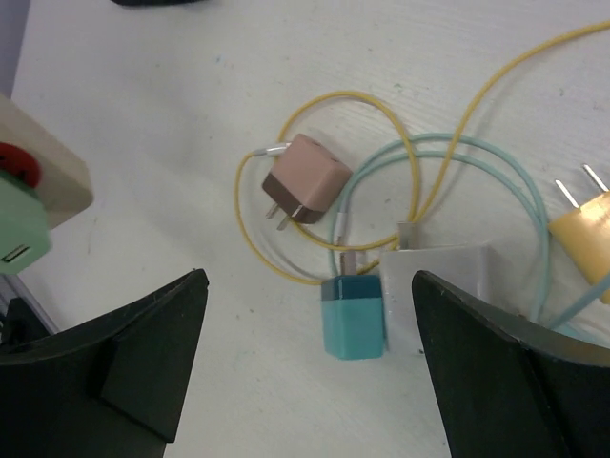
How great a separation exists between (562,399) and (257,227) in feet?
0.788

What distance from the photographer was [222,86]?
11.88 inches

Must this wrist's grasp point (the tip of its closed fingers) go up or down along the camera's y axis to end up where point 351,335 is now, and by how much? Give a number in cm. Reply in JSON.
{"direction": "down", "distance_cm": 3.5}

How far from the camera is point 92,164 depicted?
15.71 inches

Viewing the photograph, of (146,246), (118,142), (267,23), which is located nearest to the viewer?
(267,23)

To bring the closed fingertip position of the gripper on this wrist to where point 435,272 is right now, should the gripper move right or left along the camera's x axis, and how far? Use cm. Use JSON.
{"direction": "right", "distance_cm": 6.3}

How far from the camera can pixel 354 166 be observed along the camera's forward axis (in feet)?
0.796

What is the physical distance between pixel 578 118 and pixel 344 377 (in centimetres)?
19.7

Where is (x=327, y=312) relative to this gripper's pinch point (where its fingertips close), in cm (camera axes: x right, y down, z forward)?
(1.0, 2.6, 6.2)

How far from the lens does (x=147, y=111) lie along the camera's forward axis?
35.1cm

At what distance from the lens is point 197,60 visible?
31.6 centimetres

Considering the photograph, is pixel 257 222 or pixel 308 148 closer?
pixel 308 148

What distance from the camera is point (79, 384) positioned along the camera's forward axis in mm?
70

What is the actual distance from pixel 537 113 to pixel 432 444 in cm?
19.2

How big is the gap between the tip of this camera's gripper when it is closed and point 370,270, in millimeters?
95

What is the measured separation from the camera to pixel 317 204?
0.763ft

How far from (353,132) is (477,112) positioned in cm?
7.5

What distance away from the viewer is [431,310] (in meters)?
0.127

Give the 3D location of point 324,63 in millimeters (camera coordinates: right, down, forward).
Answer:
(8, -116, 253)

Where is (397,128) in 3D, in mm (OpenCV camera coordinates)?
(50, -63, 220)

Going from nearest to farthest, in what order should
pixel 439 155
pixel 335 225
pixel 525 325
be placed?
1. pixel 525 325
2. pixel 439 155
3. pixel 335 225

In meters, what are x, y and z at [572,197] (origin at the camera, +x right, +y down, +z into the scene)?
(0.128, -0.018, 0.182)

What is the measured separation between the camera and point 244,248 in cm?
29.0

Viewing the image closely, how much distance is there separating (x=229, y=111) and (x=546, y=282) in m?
0.248

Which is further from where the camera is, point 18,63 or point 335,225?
point 18,63

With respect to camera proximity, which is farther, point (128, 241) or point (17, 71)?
point (17, 71)

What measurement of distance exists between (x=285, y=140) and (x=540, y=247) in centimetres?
17.5
